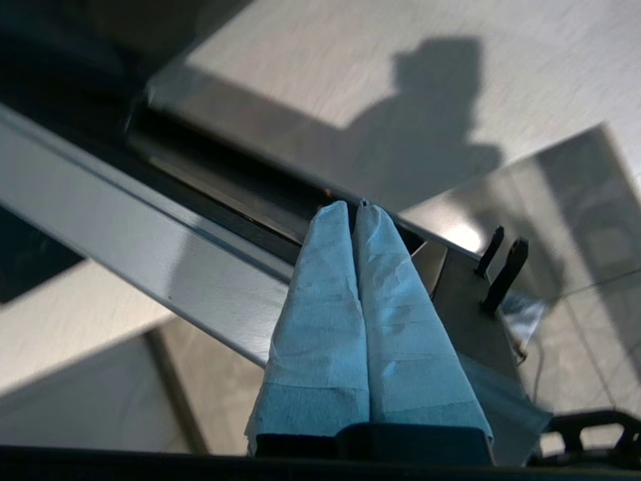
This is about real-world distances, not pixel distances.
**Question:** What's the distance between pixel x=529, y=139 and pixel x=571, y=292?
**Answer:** 13.0 cm

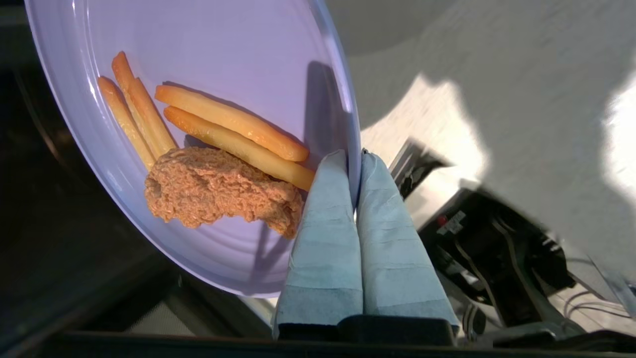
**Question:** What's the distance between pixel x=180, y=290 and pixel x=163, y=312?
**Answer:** 3.7 cm

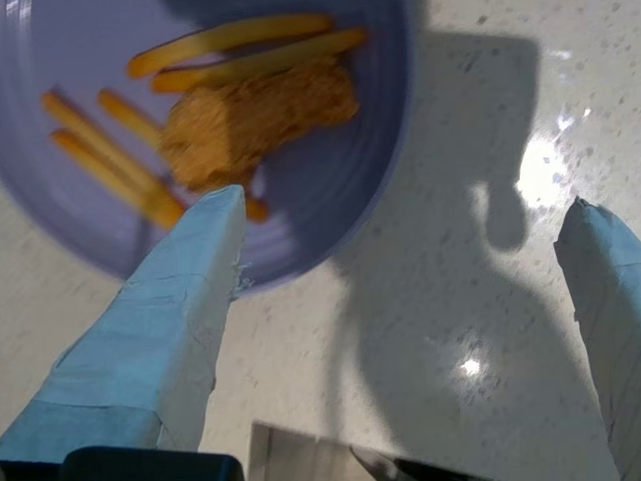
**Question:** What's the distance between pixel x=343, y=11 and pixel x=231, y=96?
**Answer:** 5.7 cm

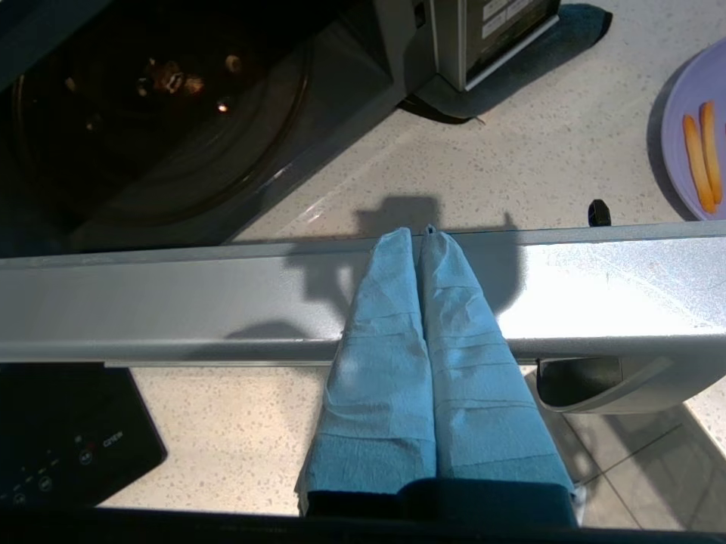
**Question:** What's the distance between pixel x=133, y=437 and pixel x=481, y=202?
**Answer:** 37.9 cm

